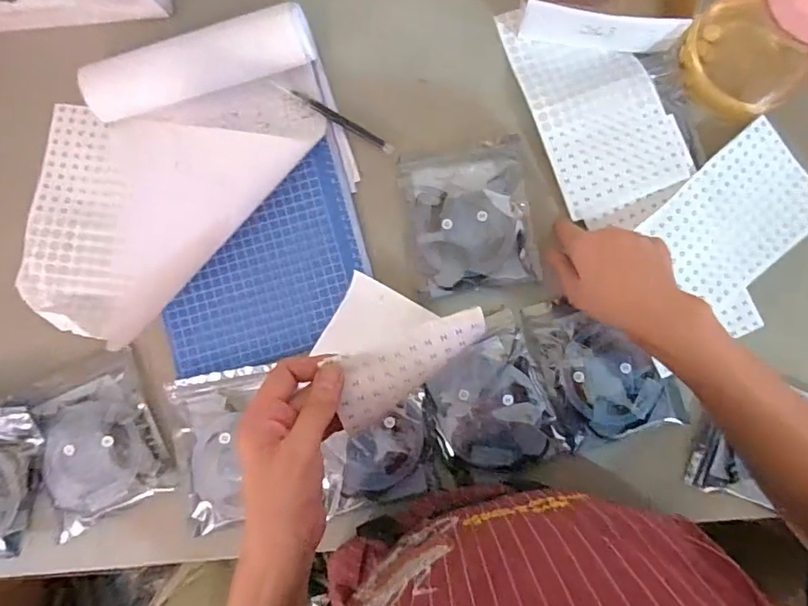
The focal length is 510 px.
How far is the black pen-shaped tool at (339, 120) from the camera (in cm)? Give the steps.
Opposite edges: (286, 90), (390, 151)
True size across the line of sight ≈ 12.2 cm
Size in the image = sqrt((390 - 286)^2 + (151 - 90)^2) = 121 px
Depth = focal length * true size / size in the image = 510 * 12.2 / 121 = 51.4 cm
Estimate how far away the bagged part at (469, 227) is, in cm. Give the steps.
Opposite edges: (485, 143), (508, 287)
True size across the line of sight ≈ 14.6 cm
Size in the image = sqrt((508 - 485)^2 + (287 - 143)^2) = 146 px
Depth = focal length * true size / size in the image = 510 * 14.6 / 146 = 51.0 cm
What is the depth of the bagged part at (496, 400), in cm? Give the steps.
Opposite edges: (487, 333), (534, 464)
True size across the line of sight ≈ 13.5 cm
Size in the image = sqrt((534 - 487)^2 + (464 - 333)^2) = 139 px
Depth = focal length * true size / size in the image = 510 * 13.5 / 139 = 49.5 cm
